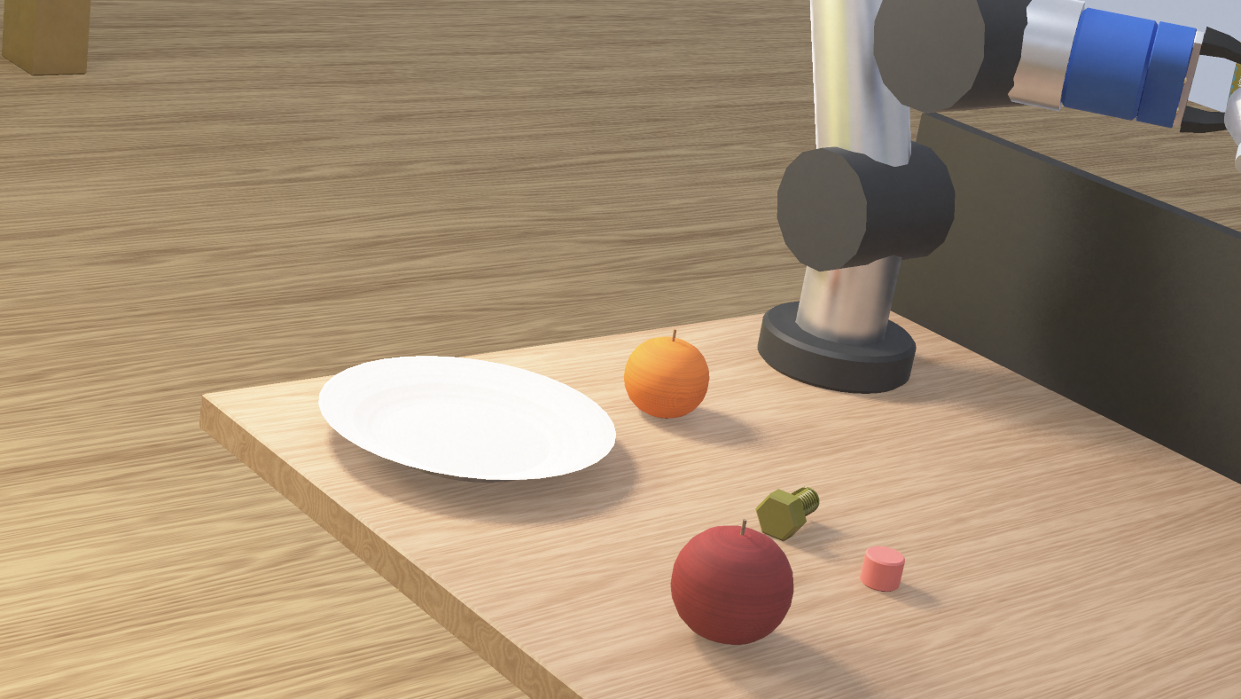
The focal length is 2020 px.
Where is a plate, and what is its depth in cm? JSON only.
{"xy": [467, 419], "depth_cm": 155.7}
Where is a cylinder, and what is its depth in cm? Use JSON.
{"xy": [882, 569], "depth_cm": 139.4}
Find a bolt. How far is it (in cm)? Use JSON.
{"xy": [786, 512], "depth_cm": 144.2}
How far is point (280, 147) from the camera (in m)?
4.345
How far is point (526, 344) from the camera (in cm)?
348.6
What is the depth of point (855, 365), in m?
1.735
